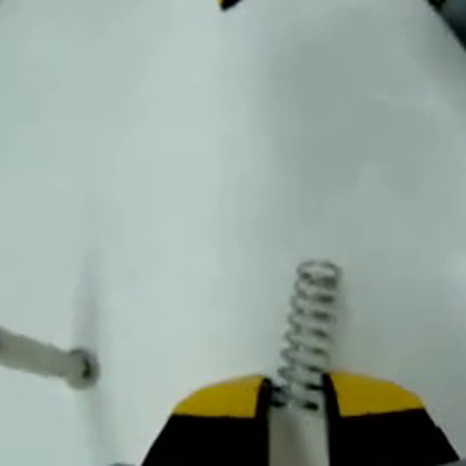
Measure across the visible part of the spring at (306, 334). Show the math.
Real size: about 1.8 cm
Edge pixels: (284, 330), (335, 341)
Size in pixels = sqrt((335 - 284)^2 + (341 - 330)^2) = 52 px
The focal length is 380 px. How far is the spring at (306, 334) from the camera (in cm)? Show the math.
Distance from the camera = focal length * real size / size in pixels = 380 * 1.8 / 52 = 13.2 cm
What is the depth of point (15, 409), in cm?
11.0
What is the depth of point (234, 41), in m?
0.213
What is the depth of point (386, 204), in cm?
15.2
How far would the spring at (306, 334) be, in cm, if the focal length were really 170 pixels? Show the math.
Distance from the camera = focal length * real size / size in pixels = 170 * 1.8 / 52 = 5.9 cm
